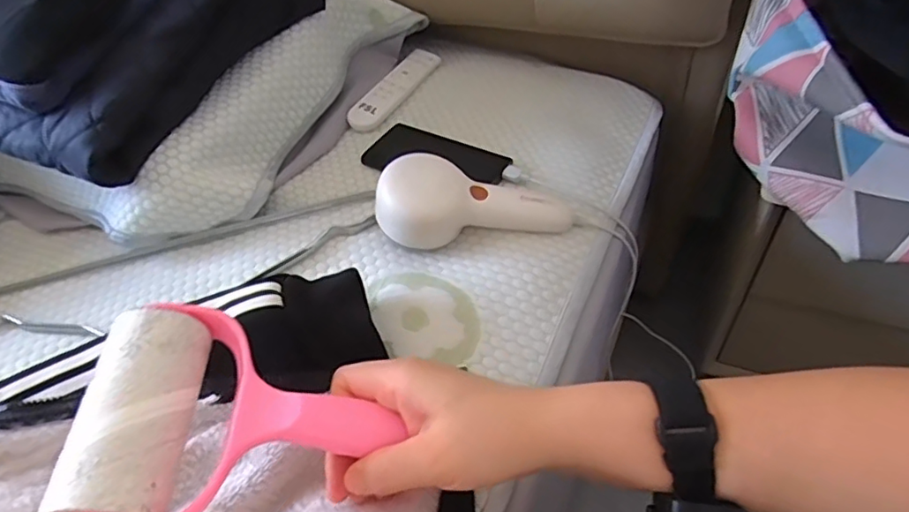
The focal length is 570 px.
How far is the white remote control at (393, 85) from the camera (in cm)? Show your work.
Opposite edges: (430, 52), (353, 129)
Actual size across the line of sight ≈ 12.8 cm
Apparent size = sqrt((430 - 353)^2 + (129 - 52)^2) = 109 px
Distance from the camera = focal length * actual size / apparent size = 570 * 12.8 / 109 = 66.9 cm
